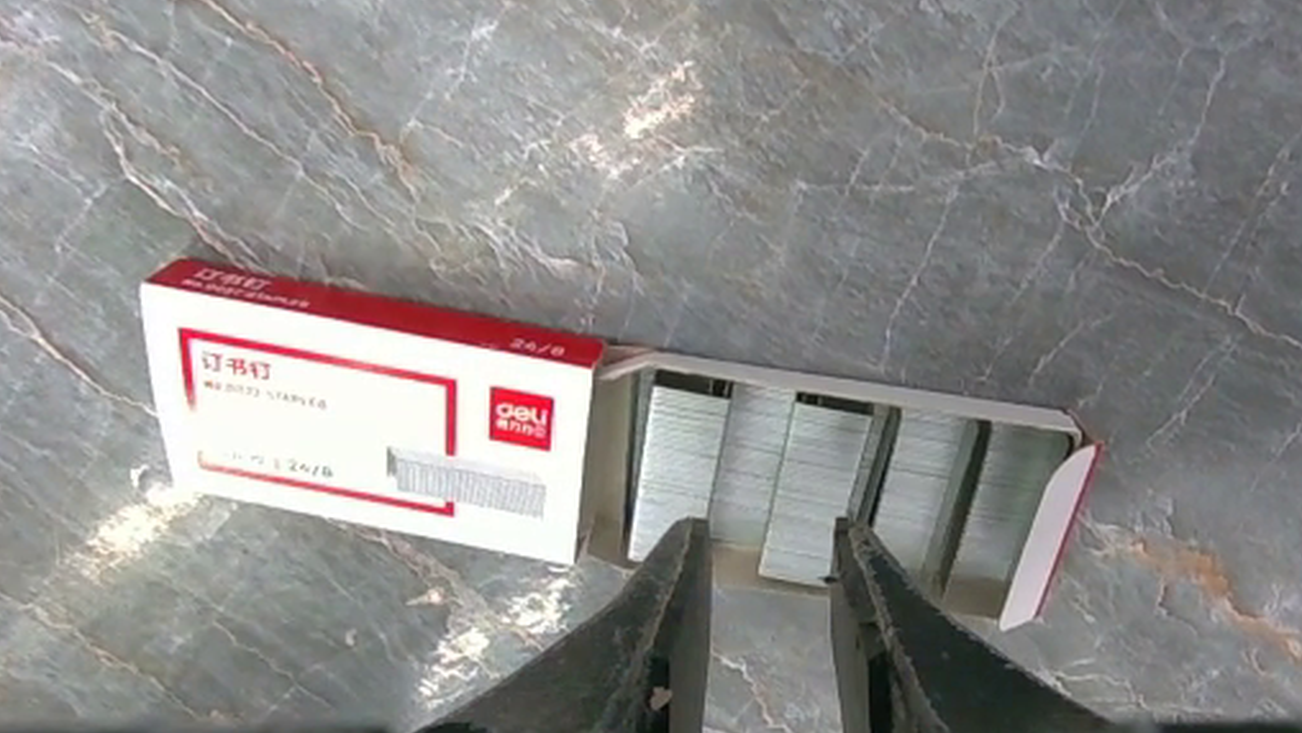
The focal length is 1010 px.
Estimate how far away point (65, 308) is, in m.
0.163
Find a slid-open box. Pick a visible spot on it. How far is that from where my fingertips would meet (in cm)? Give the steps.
Where the fingertips would meet: at (767, 544), depth ≈ 14.9 cm
Slid-open box: at (344, 406), depth ≈ 15.4 cm
Forward = object depth − fingertip depth = 15.4 − 14.9 = 0.5 cm
Right of the fingertips ≈ -6.5 cm
Down from the fingertips ≈ -2.1 cm
Straight-line distance = √(forward² + right² + down²) = √(0.5² + (-6.5)² + (-2.1)²) = 6.8 cm
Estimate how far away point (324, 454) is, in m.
0.159
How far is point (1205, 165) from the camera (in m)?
0.140
